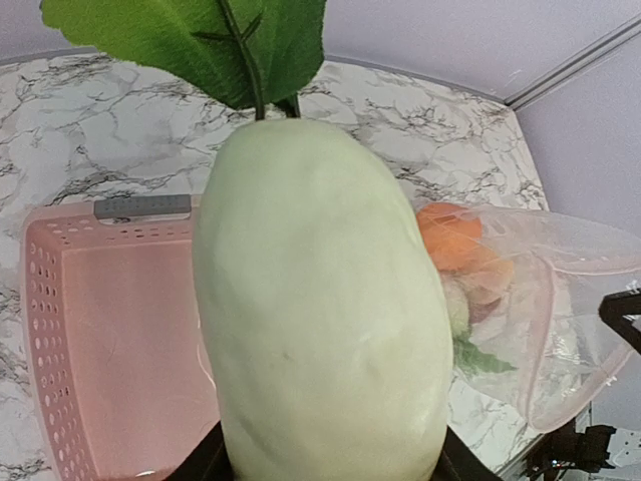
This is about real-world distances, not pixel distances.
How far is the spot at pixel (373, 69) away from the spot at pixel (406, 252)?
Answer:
53.1cm.
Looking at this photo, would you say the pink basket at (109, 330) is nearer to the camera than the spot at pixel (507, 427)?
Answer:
Yep.
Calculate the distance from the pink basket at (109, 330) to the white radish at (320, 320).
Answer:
29.9cm.
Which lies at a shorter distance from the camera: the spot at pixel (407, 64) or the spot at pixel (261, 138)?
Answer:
The spot at pixel (261, 138).
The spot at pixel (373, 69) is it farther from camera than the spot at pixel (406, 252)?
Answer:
Yep.
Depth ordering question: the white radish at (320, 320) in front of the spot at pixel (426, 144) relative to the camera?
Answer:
Yep.
